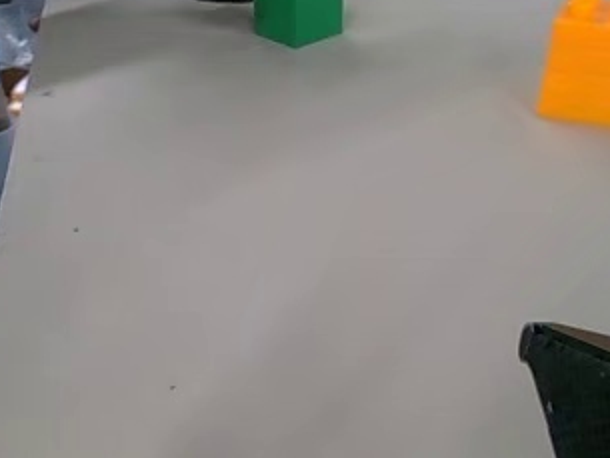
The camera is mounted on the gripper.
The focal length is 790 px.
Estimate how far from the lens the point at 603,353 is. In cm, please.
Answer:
8.9
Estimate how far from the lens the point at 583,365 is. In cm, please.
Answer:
9.2
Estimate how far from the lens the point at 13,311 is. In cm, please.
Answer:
22.2
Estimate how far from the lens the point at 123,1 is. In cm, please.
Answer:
46.7
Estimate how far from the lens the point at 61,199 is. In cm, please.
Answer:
27.5
